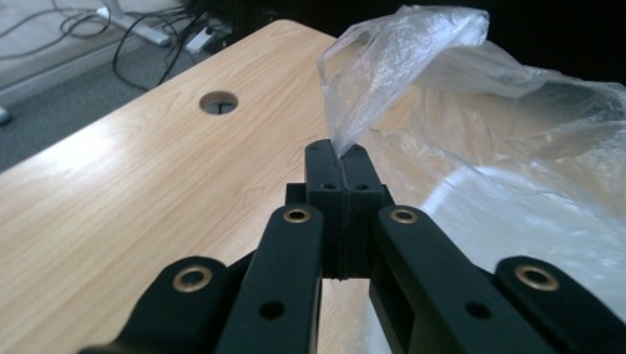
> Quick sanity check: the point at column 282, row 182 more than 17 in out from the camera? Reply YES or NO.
NO.
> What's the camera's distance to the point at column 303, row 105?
16.6 in.
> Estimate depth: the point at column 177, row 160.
13.5 in.
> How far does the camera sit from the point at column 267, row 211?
12.3 in.
